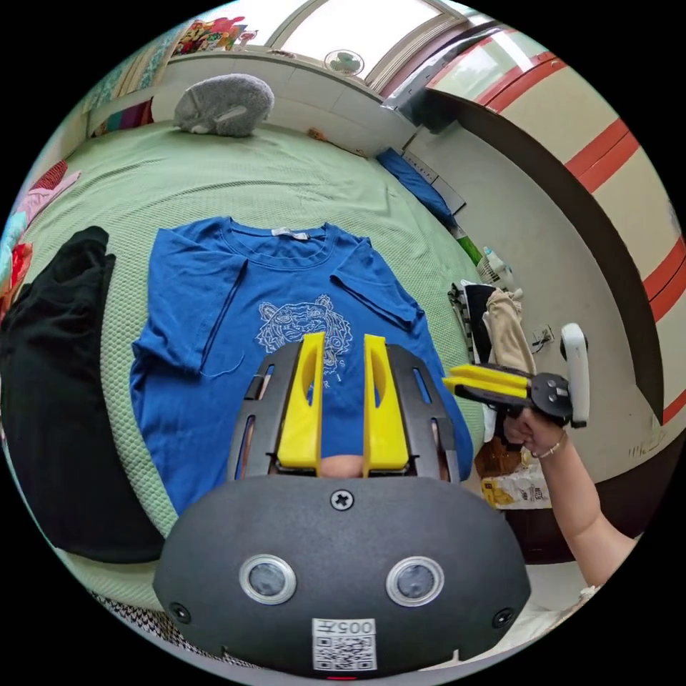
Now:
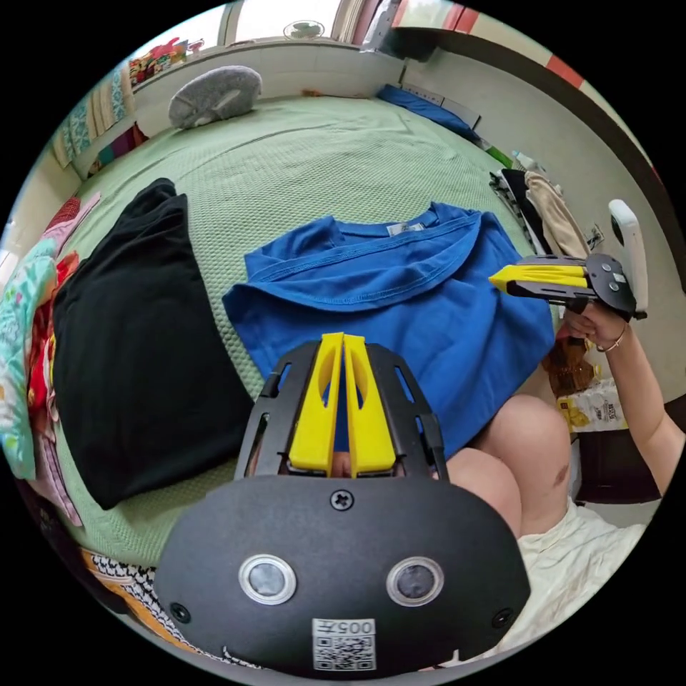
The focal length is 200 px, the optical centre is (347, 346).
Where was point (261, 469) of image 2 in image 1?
on the gripper
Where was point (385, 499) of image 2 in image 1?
on the gripper
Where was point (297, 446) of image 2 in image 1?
moved
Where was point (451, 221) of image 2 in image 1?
hidden
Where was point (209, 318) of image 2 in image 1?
[112, 458]
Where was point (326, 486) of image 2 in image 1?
on the gripper
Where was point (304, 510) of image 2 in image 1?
on the gripper
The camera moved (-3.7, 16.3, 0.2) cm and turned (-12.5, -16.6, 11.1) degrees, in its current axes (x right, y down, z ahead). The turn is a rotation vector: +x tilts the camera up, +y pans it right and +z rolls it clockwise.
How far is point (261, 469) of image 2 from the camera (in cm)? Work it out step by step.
Match in image 1: it moves with the camera, so can't triangulate
Depth by eye ≈ 5.7 cm
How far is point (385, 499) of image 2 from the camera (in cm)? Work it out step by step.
Match in image 1: it moves with the camera, so can't triangulate
Depth by eye ≈ 4.7 cm
